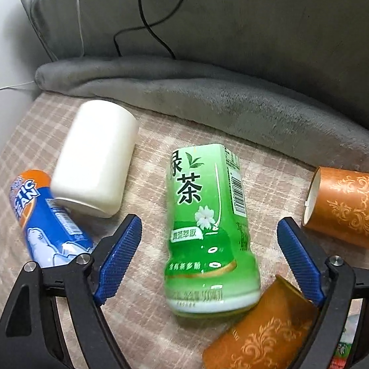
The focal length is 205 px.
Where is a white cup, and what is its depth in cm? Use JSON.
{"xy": [97, 157], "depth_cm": 15.0}
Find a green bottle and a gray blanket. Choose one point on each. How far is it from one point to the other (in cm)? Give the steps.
Green bottle: pixel (210, 230), depth ≈ 11.8 cm
Gray blanket: pixel (239, 104), depth ≈ 19.0 cm
Difference across the image ≈ 10.1 cm
Depth difference = 19.0 − 11.8 = 7.2 cm
Total distance = √(difference across the image² + depth difference²) = √(10.1² + 7.2²) = 12.4 cm
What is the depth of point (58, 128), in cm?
25.5
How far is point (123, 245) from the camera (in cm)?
8.7
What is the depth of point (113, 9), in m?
0.176
